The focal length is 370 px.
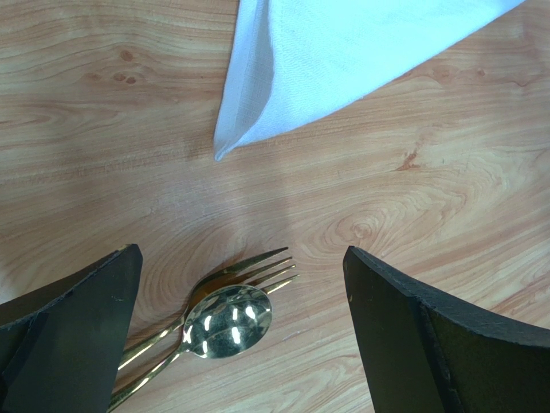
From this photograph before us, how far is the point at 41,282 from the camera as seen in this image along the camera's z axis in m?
0.151

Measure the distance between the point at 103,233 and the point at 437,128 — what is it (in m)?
0.242

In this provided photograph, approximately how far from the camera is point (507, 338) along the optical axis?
0.223ft

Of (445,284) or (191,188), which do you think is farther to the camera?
(445,284)

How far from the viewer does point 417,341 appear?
91 millimetres

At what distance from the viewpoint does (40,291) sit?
0.091 m

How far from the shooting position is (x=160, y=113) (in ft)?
0.579

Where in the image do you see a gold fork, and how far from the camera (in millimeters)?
[259, 267], 206 millimeters

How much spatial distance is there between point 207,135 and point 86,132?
58 mm

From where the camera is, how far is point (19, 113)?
145mm

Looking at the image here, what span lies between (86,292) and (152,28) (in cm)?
13.4

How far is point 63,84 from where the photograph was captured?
6.06 inches

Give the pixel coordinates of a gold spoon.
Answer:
(229, 320)

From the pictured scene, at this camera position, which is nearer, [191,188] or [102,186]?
[102,186]

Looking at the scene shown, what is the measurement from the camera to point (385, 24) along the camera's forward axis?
0.834 feet

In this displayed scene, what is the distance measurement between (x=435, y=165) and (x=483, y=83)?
0.091 meters

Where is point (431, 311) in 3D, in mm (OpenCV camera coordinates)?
(36, 24, 88)

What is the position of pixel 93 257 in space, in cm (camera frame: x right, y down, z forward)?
(-8.3, 2.3, 16.2)

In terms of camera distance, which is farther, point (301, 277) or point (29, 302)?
point (301, 277)
